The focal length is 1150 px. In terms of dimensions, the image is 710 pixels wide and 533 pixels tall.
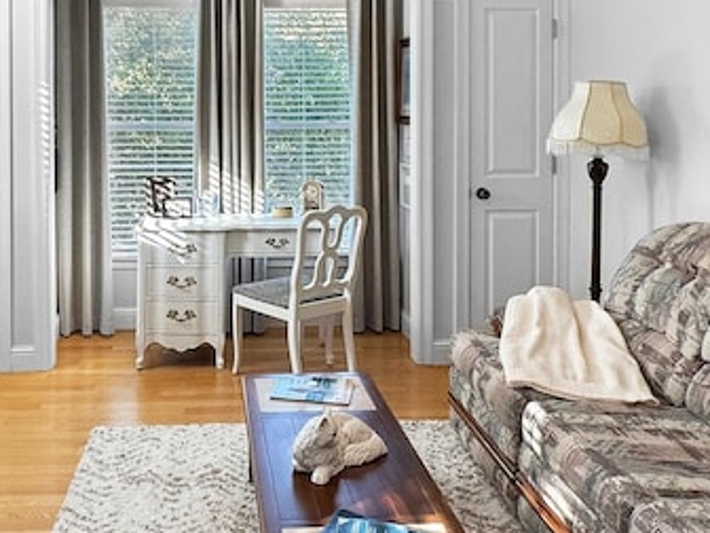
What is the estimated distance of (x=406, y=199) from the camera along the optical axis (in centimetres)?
726

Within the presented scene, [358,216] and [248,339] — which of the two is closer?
[358,216]

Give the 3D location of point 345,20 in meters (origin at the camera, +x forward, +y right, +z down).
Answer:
(7.37, -0.06, -1.57)

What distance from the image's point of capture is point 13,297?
6.19 m

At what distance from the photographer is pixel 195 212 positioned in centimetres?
696

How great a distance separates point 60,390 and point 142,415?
718 millimetres

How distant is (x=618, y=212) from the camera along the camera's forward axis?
226 inches

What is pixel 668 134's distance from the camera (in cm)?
517

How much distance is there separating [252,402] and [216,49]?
3667 mm

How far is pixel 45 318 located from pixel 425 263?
6.94 feet

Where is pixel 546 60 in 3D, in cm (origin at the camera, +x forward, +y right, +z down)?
(643, 105, -114)

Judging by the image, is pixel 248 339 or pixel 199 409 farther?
pixel 248 339

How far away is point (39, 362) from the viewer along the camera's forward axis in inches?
245

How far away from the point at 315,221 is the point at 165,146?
6.42 feet

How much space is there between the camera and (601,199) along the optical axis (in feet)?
18.6

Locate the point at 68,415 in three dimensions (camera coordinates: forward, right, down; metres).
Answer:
(5.28, -1.33, 0.69)

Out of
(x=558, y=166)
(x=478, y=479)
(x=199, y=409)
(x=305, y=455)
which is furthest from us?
(x=558, y=166)

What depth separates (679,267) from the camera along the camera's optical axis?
14.2ft

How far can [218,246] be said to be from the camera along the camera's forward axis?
6363 mm

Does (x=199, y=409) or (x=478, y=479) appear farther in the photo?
(x=199, y=409)

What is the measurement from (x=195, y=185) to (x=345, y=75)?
120 centimetres

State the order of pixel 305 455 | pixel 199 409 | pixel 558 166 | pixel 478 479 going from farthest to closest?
pixel 558 166, pixel 199 409, pixel 478 479, pixel 305 455

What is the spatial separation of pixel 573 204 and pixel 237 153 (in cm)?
213
